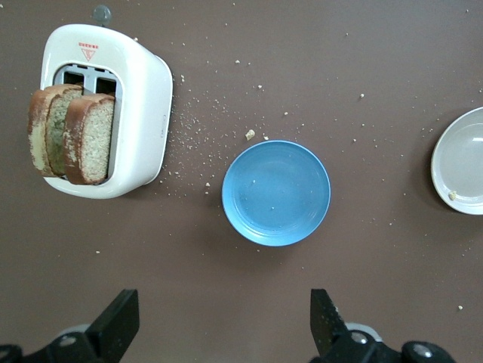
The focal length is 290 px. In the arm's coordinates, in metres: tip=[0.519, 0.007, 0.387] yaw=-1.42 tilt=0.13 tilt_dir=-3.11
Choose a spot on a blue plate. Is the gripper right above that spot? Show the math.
Blue plate: pixel (275, 192)
Spot straight below the gripper: (241, 174)
Error right in the image ≈ 0.063 m
Error up in the image ≈ -0.037 m
Image right, in the arm's axes = (cos(yaw), sin(yaw)) = (cos(-1.42), sin(-1.42)) = (0.150, -0.989)
Image up, in the arm's axes = (-sin(yaw), cos(yaw)) = (0.989, 0.150)
Move = error right · image right + error up · image up = 0.063 · (0.150, -0.989) + (-0.037) · (0.989, 0.150) = (-0.027, -0.068) m
Target = tip + move = (0.519, 0.007) + (-0.027, -0.068) = (0.492, -0.061) m
Length of the move = √((-0.027)² + (-0.068)²) = 0.073 m
Lined up (within 0.02 m)? 0.073 ≥ 0.02, so no
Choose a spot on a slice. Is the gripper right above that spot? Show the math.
Slice: pixel (87, 128)
Spot straight below the gripper: (241, 174)
Error right in the image ≈ -0.162 m
Error up in the image ≈ 0.091 m
Image right, in the arm's axes = (cos(yaw), sin(yaw)) = (cos(-1.42), sin(-1.42)) = (0.150, -0.989)
Image up, in the arm's axes = (-sin(yaw), cos(yaw)) = (0.989, 0.150)
Move = error right · image right + error up · image up = -0.162 · (0.150, -0.989) + 0.091 · (0.989, 0.150) = (0.066, 0.174) m
Target = tip + move = (0.519, 0.007) + (0.066, 0.174) = (0.585, 0.181) m
Length of the move = √(0.066² + 0.174²) = 0.186 m
Lined up (within 0.02 m)? 0.186 ≥ 0.02, so no
